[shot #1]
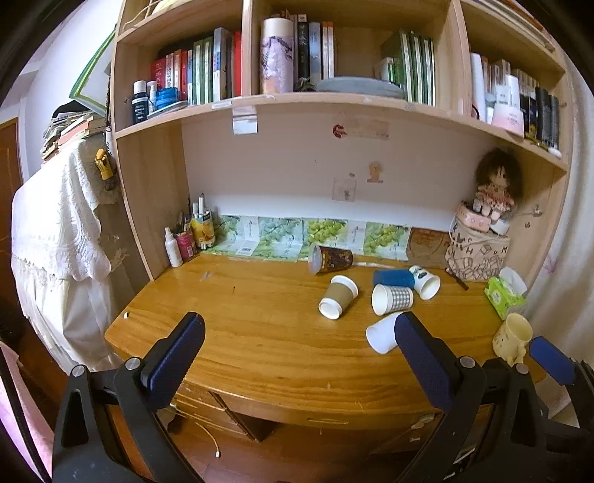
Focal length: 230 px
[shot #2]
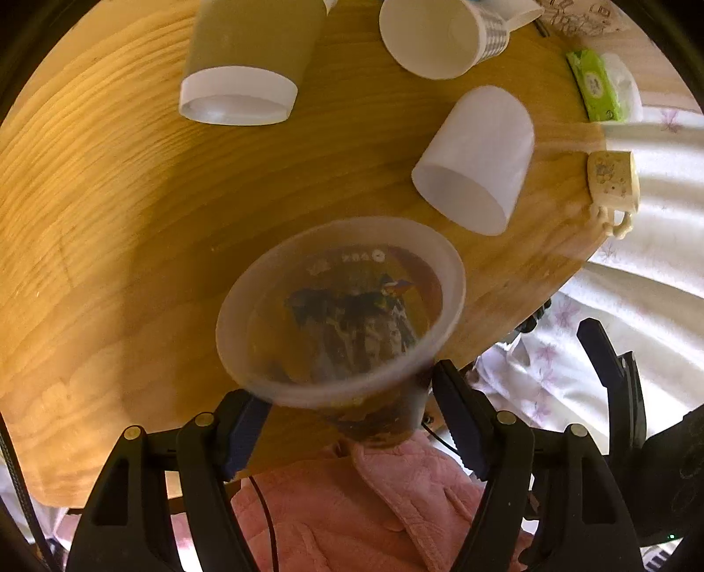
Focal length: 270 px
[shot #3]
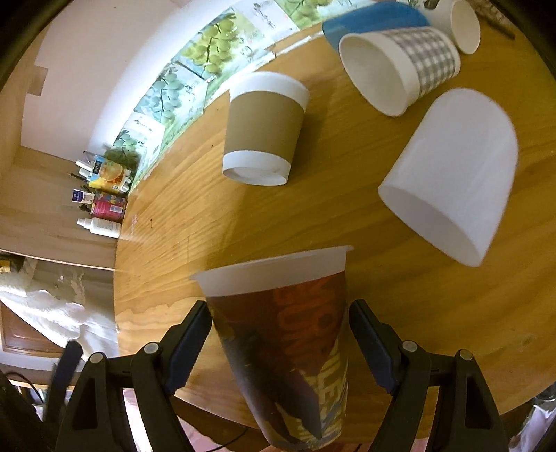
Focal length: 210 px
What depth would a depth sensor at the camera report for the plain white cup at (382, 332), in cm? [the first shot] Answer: 38.6
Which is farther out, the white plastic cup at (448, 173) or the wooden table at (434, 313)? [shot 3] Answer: wooden table
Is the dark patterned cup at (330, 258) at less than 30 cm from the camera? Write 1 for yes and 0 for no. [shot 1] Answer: 0
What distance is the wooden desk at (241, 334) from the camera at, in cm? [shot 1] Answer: 45.3
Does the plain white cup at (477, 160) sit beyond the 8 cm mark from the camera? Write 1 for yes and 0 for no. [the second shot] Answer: 1
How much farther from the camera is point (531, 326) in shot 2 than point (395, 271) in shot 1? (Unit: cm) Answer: 13.1
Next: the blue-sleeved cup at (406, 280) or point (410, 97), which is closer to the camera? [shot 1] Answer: point (410, 97)
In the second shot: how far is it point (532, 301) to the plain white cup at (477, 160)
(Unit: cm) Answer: 20.3
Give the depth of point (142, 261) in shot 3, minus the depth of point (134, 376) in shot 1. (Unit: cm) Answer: 26.5
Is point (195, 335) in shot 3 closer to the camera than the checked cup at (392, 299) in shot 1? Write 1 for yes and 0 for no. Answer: 1
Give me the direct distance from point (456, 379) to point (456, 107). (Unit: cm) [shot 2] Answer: 15.3
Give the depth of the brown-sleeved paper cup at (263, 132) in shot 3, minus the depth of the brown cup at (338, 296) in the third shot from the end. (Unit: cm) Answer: -34.8
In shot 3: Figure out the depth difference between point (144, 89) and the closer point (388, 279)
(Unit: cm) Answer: 16.1
